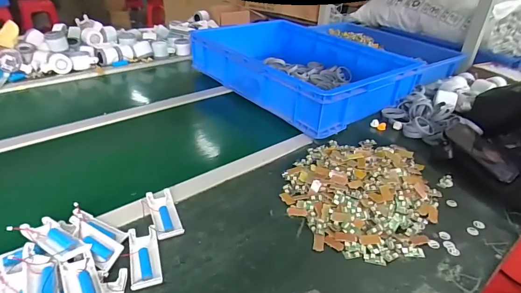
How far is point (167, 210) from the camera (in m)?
0.55
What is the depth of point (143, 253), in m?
0.47
